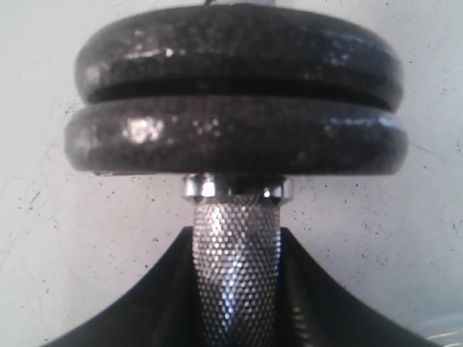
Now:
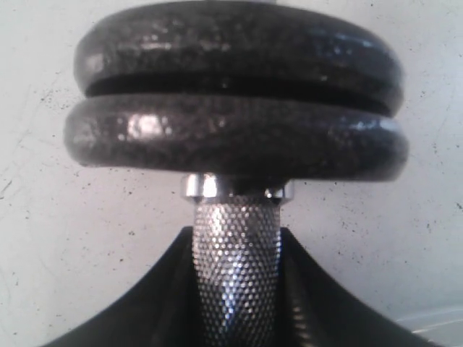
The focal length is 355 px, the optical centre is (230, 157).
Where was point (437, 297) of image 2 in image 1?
out of view
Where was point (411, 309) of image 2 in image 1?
[439, 311]
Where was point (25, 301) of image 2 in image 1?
[56, 308]
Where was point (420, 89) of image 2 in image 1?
[441, 86]
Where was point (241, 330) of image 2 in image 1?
moved
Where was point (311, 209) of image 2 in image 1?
[332, 212]
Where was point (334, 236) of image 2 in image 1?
[357, 239]
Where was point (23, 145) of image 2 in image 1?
[49, 157]
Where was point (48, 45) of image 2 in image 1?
[70, 59]
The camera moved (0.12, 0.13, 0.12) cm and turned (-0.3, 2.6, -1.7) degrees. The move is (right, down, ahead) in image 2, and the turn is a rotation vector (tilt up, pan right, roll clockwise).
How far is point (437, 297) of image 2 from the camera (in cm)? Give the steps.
In image 1: out of view, so can't triangulate
Depth by eye ≈ 14.3 cm
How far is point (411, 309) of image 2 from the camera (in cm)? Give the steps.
In image 1: (439, 311)
Lens distortion: small
Corrected for the turn = (439, 311) rotated by (0.3, -2.6, 1.7) degrees = (413, 311)
Shift in x = 413 − 411 = 2 px, too small to triangulate
Depth by eye ≈ 14.0 cm
